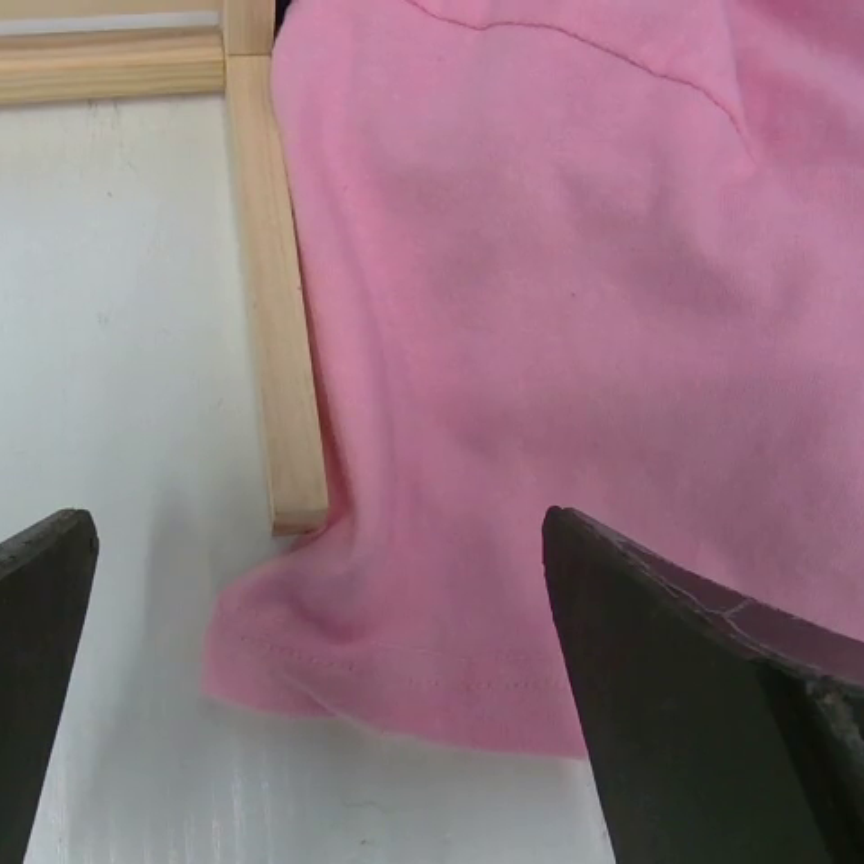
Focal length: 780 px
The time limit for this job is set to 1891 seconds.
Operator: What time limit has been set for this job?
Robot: The time limit is 1891 seconds.
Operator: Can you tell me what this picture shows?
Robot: A pink piece of fabric lies on a white surface next to some light wooden strips, with dark gripper fingers at the lower edges of the view.
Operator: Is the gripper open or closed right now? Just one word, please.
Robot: Open
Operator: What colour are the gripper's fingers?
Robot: The gripper's fingers are a dark grey, almost black.
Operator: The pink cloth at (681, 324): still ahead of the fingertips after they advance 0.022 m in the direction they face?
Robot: yes
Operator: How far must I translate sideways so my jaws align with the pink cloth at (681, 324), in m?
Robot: right 0.077 m
